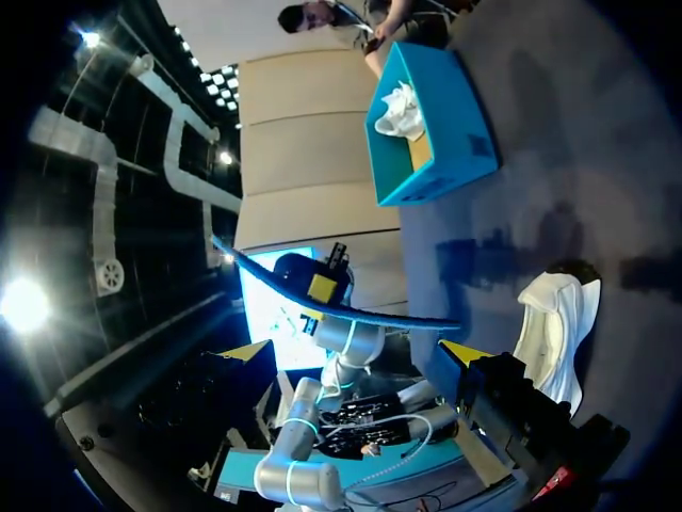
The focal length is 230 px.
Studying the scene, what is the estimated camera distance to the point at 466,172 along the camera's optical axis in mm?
348

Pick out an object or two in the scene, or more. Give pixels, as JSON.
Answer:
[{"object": "shoe", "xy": [554, 332]}, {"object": "insole", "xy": [368, 316]}]

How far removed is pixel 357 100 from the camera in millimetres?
1985

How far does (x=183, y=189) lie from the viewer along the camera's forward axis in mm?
3379

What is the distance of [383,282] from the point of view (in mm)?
2132

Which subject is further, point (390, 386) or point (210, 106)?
point (210, 106)

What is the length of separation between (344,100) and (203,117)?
4.11m

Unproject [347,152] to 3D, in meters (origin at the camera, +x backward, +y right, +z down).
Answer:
(-2.151, -0.089, -1.155)

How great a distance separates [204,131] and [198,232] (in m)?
2.43

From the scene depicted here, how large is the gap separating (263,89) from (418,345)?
2.68 metres

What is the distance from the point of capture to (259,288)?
1729 mm

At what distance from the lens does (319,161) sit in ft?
6.99

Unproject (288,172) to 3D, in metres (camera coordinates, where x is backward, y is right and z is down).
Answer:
(-2.107, -0.702, -0.928)

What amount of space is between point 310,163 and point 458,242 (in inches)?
79.55

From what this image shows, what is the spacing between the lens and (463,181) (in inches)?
16.04

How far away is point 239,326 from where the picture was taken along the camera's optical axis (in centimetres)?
493.5

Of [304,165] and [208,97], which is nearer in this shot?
[304,165]
